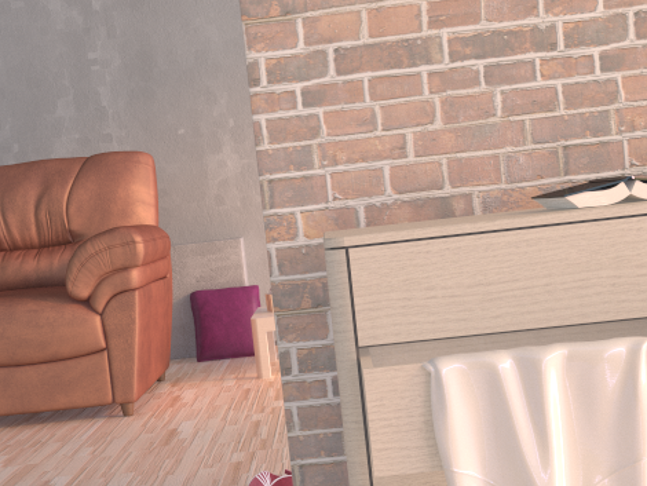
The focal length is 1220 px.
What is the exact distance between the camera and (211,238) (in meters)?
5.87

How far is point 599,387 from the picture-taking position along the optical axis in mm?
1541

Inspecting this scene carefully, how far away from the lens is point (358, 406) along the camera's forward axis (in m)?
1.77

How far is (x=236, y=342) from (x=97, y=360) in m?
1.42

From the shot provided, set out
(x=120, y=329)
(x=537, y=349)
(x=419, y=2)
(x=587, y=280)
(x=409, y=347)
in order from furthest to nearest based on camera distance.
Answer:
(x=120, y=329) > (x=419, y=2) > (x=409, y=347) > (x=587, y=280) > (x=537, y=349)

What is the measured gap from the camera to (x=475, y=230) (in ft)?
5.76

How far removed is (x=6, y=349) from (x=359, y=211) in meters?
2.27

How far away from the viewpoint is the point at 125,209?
4.83 metres

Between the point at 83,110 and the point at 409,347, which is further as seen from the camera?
the point at 83,110

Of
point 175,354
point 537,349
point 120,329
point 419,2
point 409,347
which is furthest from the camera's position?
point 175,354

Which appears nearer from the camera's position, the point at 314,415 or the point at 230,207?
the point at 314,415

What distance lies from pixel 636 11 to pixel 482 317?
0.74 m

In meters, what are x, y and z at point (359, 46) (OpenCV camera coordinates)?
(0.06, -0.35, 2.20)

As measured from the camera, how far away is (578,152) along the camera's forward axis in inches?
86.8

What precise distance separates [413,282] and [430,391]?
24 centimetres

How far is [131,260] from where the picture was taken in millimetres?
4124

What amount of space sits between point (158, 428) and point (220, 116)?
2.32 metres

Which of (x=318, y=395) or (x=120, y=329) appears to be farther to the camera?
(x=120, y=329)

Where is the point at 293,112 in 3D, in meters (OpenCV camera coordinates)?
(-0.05, -0.23, 2.21)

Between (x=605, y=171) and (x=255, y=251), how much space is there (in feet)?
12.3

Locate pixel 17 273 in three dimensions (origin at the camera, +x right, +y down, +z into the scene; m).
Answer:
(-1.20, 0.12, 4.71)

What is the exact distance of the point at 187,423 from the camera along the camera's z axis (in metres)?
3.91

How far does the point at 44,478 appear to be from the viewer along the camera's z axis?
128 inches
